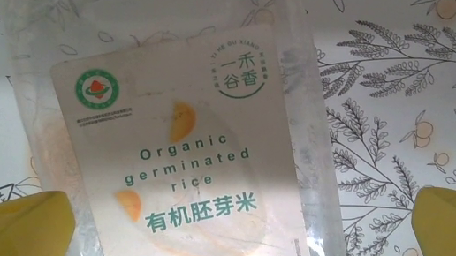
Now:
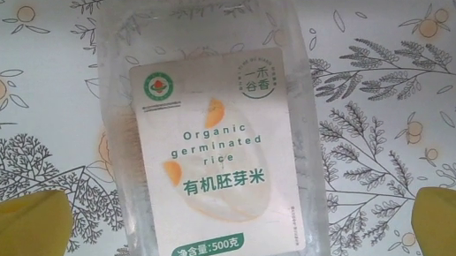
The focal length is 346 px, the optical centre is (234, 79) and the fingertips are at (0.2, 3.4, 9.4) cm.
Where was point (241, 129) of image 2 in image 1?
[221, 141]
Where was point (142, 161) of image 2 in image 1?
[85, 192]
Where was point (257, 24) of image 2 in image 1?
out of view
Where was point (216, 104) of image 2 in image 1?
[182, 109]
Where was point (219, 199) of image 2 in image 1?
[196, 234]
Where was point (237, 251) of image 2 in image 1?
out of view
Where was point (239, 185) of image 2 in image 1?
[223, 215]
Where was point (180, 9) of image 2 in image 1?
out of view
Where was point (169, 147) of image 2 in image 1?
[121, 172]
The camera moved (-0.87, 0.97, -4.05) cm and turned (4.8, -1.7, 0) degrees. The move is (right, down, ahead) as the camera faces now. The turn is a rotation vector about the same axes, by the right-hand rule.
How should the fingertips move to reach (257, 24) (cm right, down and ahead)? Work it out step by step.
In image 1: out of view, so can't triangulate
Depth by eye ≈ 13.8 cm
Right of the camera = (x - centre x) · depth / focal length = (257 - 234) · 13.8 / 346 = 0.9 cm
Down from the camera = (y - centre y) · depth / focal length = (24 - 79) · 13.8 / 346 = -2.2 cm
From the fingertips = (right, down, depth) - fingertips = (0.9, -2.2, 13.8) - (0.2, 3.4, 9.4) = (0.7, -5.6, 4.4) cm
If I closed now, would that point be between the fingertips? no
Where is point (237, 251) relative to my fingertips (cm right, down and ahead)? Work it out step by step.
In image 1: out of view, so can't triangulate
Depth by eye ≈ 14.1 cm
Right of the camera = (x - centre x) · depth / focal length = (237 - 234) · 14.1 / 346 = 0.1 cm
Down from the camera = (y - centre y) · depth / focal length = (251 - 79) · 14.1 / 346 = 7.0 cm
From the fingertips = (right, down, depth) - fingertips = (0.1, 7.0, 14.1) - (0.2, 3.4, 9.4) = (-0.1, 3.6, 4.7) cm
If I closed now, would that point be between the fingertips? no
